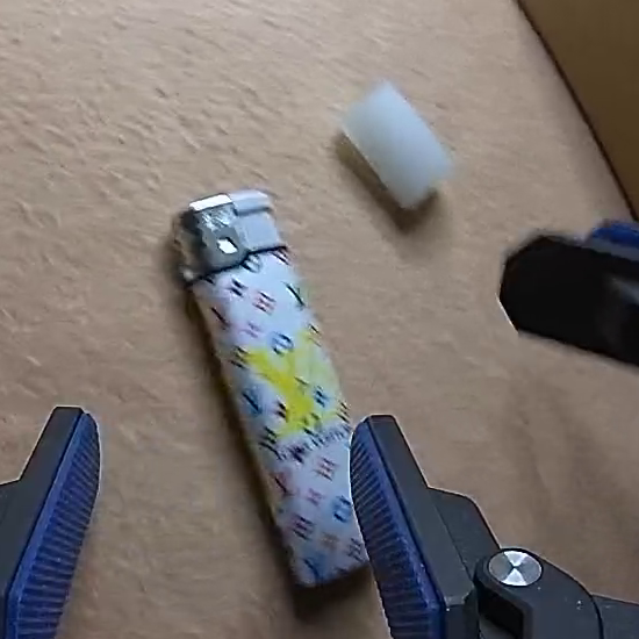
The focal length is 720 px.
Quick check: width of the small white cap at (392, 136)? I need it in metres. The physical width of the small white cap at (392, 136) comes out to 0.019 m.
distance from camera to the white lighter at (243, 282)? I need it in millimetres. Measured from the camera, the white lighter at (243, 282) is 146 mm away.
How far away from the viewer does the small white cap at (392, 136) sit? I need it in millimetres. The camera sees the small white cap at (392, 136) at a depth of 180 mm.
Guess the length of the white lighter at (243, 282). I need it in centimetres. The estimate for the length of the white lighter at (243, 282) is 8.3 cm.
